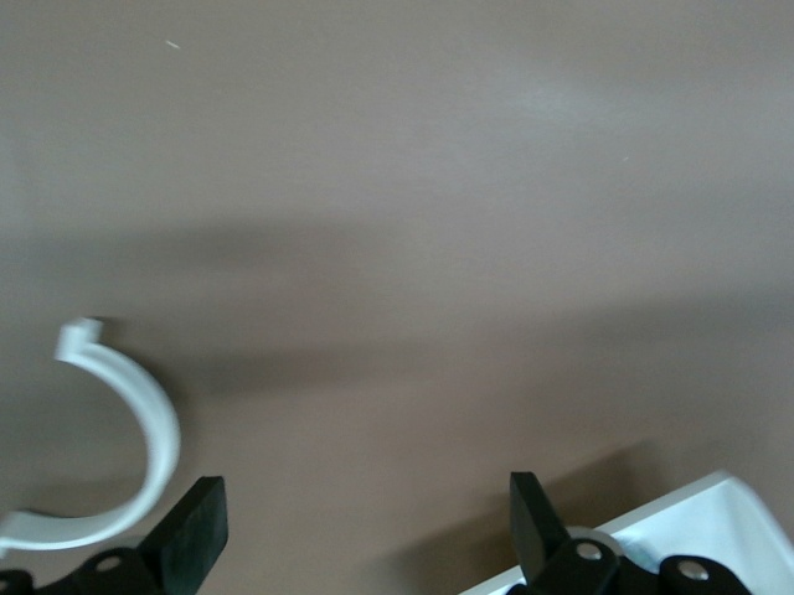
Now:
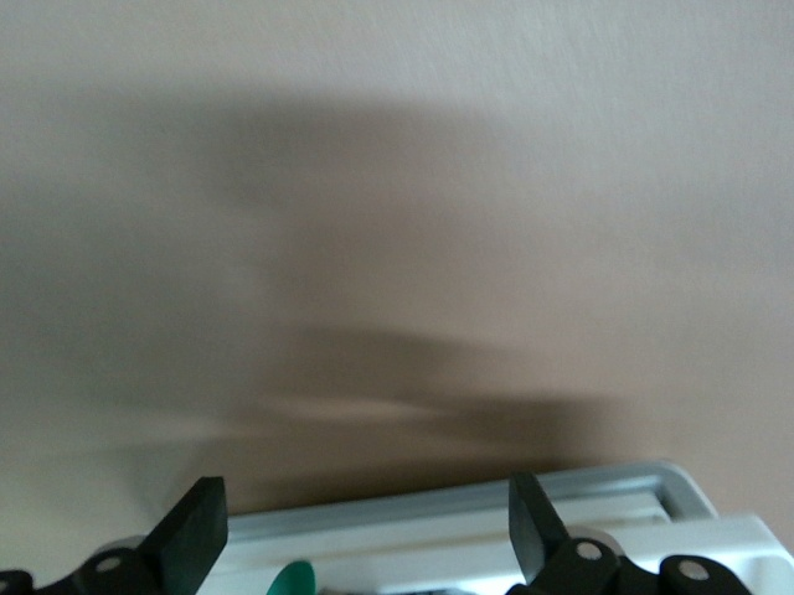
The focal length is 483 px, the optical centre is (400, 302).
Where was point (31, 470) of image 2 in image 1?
out of view
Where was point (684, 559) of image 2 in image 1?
on the gripper
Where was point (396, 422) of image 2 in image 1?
hidden
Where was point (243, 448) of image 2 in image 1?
[484, 570]
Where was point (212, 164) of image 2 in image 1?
[470, 436]
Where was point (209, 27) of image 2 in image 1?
[470, 386]
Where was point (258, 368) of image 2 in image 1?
[492, 524]
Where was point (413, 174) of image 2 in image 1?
[556, 419]
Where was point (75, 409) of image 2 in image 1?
[394, 574]
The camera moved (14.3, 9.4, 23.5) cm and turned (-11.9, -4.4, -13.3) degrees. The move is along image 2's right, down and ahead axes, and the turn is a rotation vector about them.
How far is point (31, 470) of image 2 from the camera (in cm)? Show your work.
Same point in image 1: out of view, so can't triangulate
Depth ≈ 25.3 cm
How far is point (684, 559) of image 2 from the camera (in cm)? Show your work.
Same point in image 1: it moves with the camera, so can't triangulate
Depth ≈ 9.8 cm
